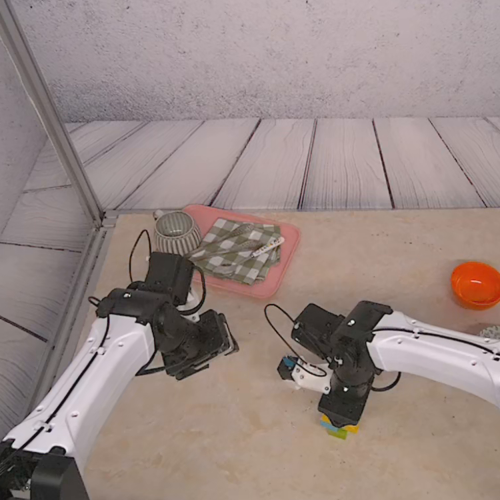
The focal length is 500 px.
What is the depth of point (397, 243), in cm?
118.5
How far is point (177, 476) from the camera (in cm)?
84.2
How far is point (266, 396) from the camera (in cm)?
93.3
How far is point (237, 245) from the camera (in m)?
1.14
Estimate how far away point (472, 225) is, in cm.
122.4
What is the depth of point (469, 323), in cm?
103.5
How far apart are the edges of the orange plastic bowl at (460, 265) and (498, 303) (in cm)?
10.7
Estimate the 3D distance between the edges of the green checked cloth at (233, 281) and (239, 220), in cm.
14.9
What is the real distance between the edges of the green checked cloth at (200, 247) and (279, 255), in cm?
18.0
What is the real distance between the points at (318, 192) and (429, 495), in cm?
70.3
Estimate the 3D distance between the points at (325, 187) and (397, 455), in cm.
62.8
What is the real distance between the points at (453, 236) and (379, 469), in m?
0.57
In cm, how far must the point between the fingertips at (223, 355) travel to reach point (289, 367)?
12.1
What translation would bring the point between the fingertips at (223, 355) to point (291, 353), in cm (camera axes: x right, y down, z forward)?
11.6, -1.4, -4.8
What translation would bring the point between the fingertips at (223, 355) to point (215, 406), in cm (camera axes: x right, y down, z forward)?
-2.7, 11.0, 8.3
